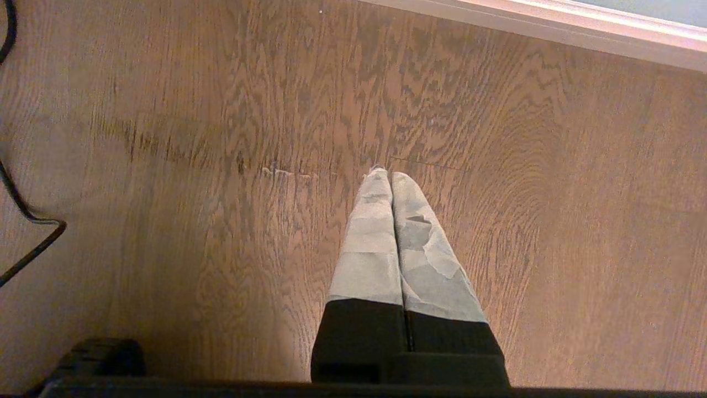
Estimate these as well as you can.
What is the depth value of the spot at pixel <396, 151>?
Seen from the camera, the spot at pixel <396, 151> lies at a depth of 57.6 centimeters.

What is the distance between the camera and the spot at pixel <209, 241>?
The camera sees the spot at pixel <209, 241> at a depth of 57.5 centimeters.

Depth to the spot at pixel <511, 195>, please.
Relative to the camera, the spot at pixel <511, 195> sits at a depth of 59.0 centimeters.

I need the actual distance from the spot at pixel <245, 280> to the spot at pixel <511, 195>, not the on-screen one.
The distance separating the spot at pixel <245, 280> and the spot at pixel <511, 195> is roughly 46.0 centimeters.

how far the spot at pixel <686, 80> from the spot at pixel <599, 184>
From the spot at pixel <686, 80> to the spot at pixel <599, 184> it is 21.9 centimeters.

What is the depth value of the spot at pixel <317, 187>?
The estimated depth of the spot at pixel <317, 187> from the camera is 57.5 centimeters.

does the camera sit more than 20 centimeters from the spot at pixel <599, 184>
Yes

